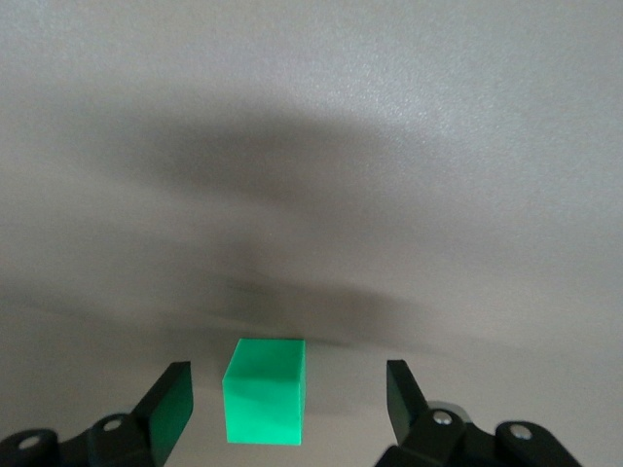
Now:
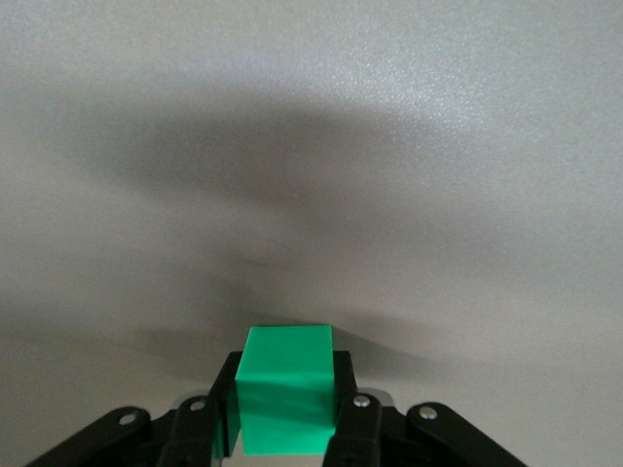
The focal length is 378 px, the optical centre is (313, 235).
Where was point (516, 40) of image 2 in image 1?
[441, 115]
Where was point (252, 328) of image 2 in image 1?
[240, 339]
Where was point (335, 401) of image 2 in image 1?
on the gripper
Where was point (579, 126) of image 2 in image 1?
[494, 180]
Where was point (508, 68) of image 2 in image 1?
[436, 136]
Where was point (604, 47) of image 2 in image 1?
[508, 121]
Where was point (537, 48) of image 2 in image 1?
[458, 121]
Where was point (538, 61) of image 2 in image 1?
[459, 131]
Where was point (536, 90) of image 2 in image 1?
[459, 153]
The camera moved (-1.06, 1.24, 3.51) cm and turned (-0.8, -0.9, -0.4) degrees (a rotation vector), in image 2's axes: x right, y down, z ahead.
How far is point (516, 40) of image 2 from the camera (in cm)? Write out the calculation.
Same point in image 1: (441, 115)
Lens distortion: small
Corrected for the turn = (441, 115) rotated by (0.8, 0.9, 0.4) degrees = (449, 109)
Parallax in y = 109 - 40 = 69 px
Pixels from centre = 109 - 235 = -126 px
Depth = (focal length * move down - pixels from centre * move ahead) / parallax = (378 * 1.24 - (-126) * 3.51) / 69 = (468.72 - (-442.26)) / 69 = 910.98 / 69 = 13.2 cm
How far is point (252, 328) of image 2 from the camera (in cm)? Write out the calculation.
Same point in image 1: (240, 339)
Lens distortion: small
Corrected for the turn = (240, 339) rotated by (0.8, 0.9, 0.4) degrees = (246, 333)
Parallax in x = 246 - 252 = -6 px, too small to triangulate
Estimated depth: about 16.2 cm
